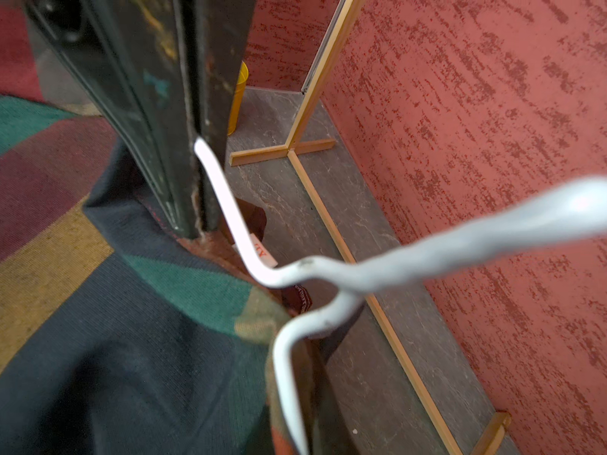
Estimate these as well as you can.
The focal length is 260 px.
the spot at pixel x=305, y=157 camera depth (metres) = 0.584
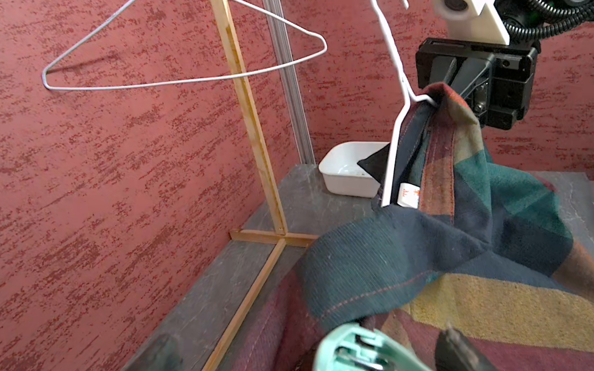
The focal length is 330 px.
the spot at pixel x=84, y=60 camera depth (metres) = 0.485
